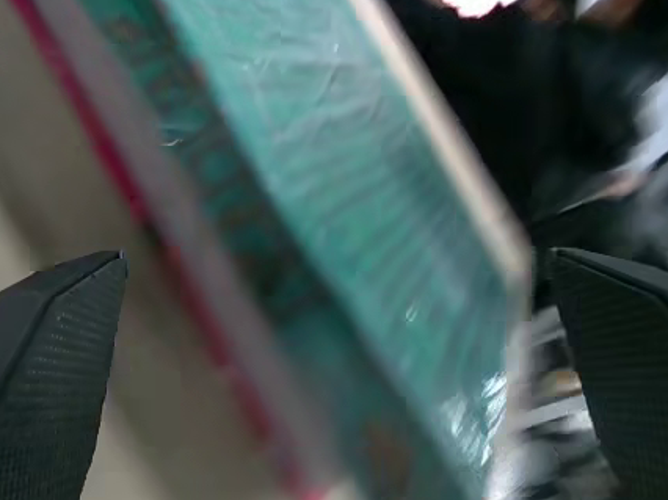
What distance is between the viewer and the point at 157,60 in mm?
143

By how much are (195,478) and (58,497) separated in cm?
7.8

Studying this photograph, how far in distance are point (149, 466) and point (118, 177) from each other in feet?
0.25

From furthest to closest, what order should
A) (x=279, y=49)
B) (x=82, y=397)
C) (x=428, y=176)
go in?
(x=428, y=176) > (x=279, y=49) > (x=82, y=397)

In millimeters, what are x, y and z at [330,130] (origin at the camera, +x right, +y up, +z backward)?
(-1, 36, -188)

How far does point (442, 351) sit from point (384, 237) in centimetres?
3.6

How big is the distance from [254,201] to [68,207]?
47 mm

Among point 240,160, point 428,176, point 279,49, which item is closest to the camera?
point 240,160

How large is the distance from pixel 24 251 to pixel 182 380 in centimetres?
5.0

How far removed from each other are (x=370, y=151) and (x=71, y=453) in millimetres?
155

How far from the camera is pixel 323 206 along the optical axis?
156 millimetres

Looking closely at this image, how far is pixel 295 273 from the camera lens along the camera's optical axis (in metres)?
0.14

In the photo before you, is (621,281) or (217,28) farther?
(217,28)

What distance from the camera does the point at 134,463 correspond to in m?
0.13

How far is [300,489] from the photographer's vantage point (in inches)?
6.99

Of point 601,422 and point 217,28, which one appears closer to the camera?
point 601,422

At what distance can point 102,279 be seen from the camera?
3.41 inches

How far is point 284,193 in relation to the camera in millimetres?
142

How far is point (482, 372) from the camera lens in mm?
193

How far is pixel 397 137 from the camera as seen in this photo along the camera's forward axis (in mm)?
244

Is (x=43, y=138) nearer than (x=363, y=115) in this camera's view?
Yes

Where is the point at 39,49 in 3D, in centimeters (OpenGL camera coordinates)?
(-8.2, 5.6, -16.2)

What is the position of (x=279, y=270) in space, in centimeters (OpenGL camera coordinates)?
(-1.3, -0.5, -14.4)
